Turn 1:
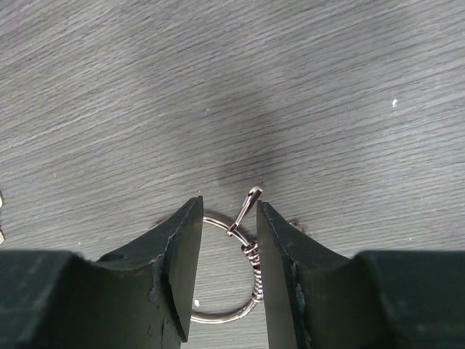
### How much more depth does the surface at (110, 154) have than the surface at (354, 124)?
Around 0.038 m.

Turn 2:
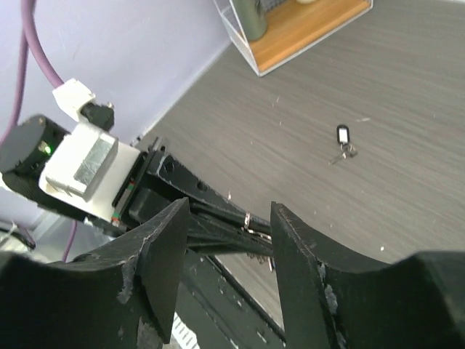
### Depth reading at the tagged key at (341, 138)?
Around 0.517 m.

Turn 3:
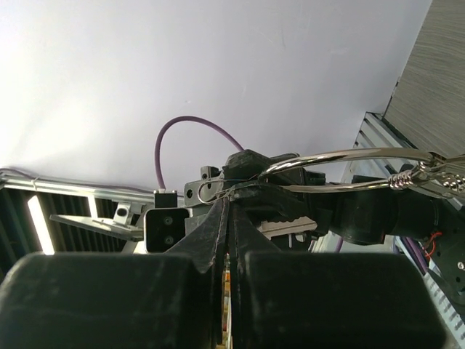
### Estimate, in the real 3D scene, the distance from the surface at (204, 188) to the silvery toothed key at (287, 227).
Around 0.072 m.

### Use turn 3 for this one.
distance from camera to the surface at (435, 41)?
Around 0.433 m.

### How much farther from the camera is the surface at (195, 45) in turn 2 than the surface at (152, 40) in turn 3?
0.206 m.

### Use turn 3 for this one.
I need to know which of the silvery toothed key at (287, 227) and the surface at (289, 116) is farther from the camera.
The surface at (289, 116).

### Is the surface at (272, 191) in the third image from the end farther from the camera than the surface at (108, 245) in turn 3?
Nope.

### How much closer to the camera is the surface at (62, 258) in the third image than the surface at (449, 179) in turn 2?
0.397 m.

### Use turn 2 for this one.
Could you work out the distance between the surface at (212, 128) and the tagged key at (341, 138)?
Around 0.286 m.

